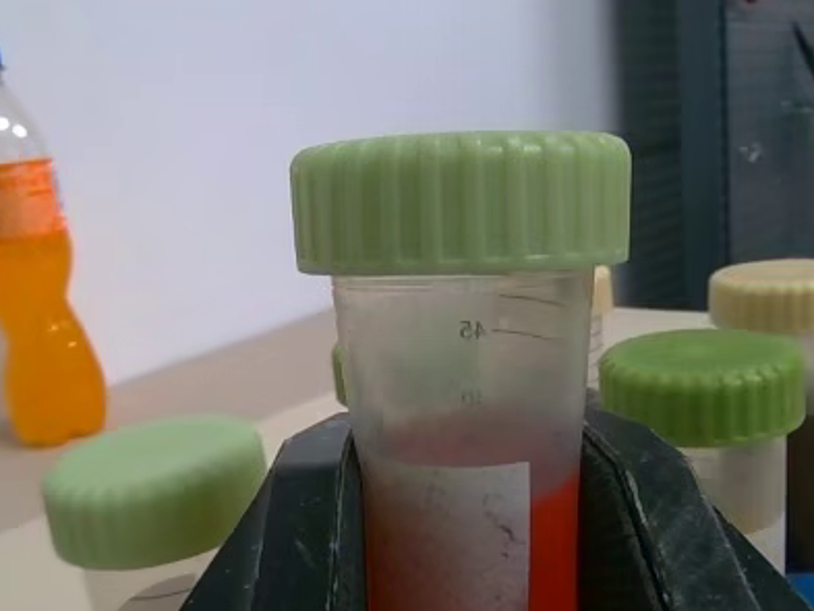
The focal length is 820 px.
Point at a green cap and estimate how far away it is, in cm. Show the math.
Pixel: (469, 201)
Opposite edges: (295, 206), (629, 200)
Span in pixels = sqrt((629 - 295)^2 + (206 - 200)^2) = 334 px
True span ≈ 3.0 cm
Distance from the camera = focal length * true span / span in pixels = 820 * 3.0 / 334 = 7.4 cm
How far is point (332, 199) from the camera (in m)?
0.072
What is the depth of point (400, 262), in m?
0.070
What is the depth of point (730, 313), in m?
0.196
